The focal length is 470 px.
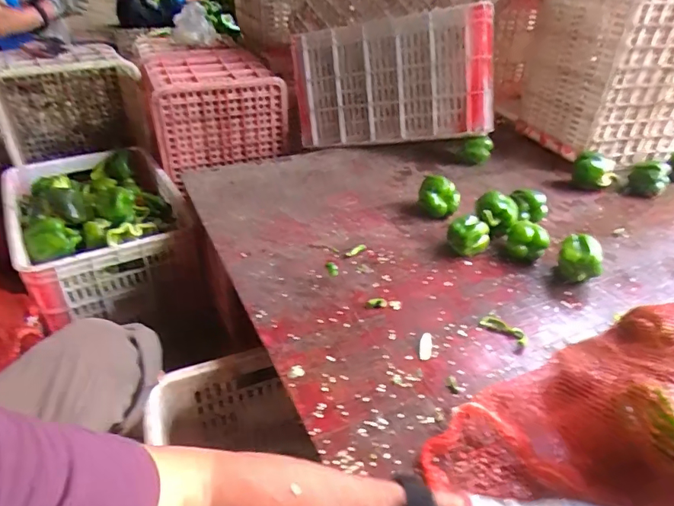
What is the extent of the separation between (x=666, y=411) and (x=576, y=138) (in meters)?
0.895

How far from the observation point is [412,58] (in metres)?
1.139

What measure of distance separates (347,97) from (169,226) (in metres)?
0.569

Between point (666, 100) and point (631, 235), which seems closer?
point (631, 235)

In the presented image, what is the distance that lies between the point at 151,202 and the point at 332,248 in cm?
63.8

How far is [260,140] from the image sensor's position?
1382mm

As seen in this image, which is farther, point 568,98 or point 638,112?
point 568,98

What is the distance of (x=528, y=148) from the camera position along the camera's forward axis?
1.433 m

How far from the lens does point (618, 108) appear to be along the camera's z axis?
1098 mm

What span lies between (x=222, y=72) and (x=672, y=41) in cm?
114.9

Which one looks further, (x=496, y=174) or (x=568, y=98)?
(x=568, y=98)

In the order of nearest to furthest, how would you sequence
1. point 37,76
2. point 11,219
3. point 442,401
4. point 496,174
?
1. point 442,401
2. point 11,219
3. point 496,174
4. point 37,76

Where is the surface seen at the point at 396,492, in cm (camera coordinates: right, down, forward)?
(4.2, 16.9, 33.1)

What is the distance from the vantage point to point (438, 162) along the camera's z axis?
1.186 metres

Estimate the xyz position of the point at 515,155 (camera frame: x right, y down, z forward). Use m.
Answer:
(0.549, -0.298, 1.441)

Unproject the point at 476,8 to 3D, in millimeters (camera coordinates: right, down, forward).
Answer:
(333, -583, 1121)

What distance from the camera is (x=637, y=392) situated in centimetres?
47.1

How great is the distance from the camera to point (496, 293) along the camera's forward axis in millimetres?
781

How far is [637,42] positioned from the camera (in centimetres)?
101.4

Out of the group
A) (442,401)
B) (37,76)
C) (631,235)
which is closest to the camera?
(442,401)

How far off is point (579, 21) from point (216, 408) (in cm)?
128.8

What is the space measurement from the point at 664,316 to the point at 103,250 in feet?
3.279

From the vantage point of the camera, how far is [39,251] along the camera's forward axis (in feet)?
3.382
